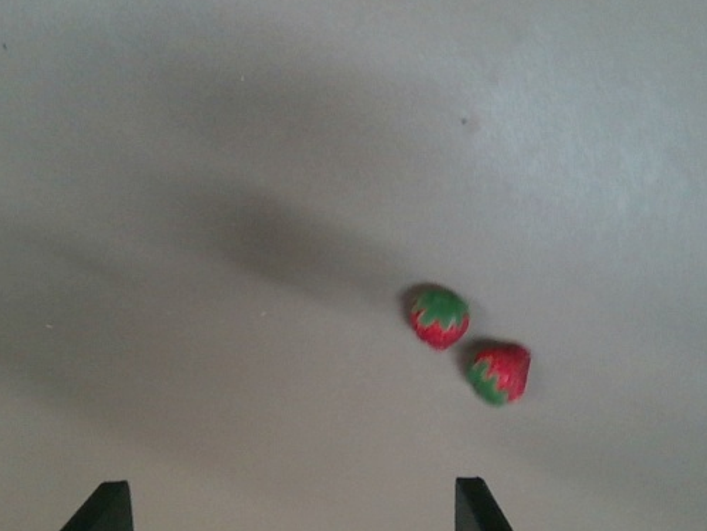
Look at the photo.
What would you say the width of the strawberry at x=437, y=314 is? (Unit: metres)
Answer: 0.031
Give the depth of the strawberry at x=437, y=314 relative to the camera. (Unit: metres)
Answer: 0.290
